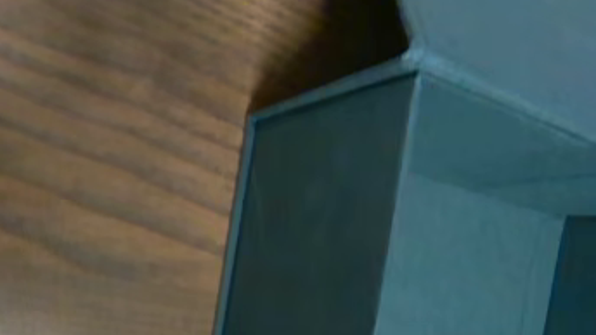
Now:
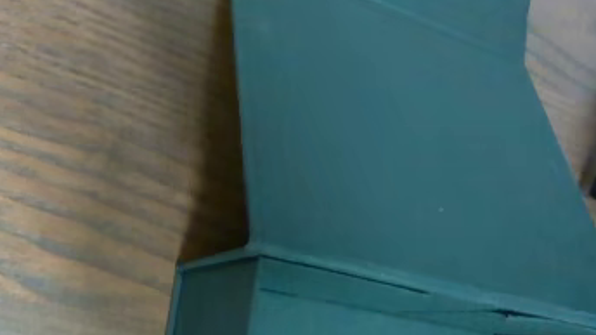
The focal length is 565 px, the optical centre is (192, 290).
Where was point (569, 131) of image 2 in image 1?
out of view
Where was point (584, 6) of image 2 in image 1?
out of view
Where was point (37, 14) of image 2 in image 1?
out of view
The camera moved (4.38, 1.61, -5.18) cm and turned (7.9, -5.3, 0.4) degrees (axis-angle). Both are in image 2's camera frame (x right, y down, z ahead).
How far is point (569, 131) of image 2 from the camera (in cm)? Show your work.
Same point in image 1: out of view, so can't triangulate
Depth by eye: about 35.8 cm
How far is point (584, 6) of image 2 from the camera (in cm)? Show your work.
Same point in image 1: out of view, so can't triangulate
Depth by eye: about 36.6 cm
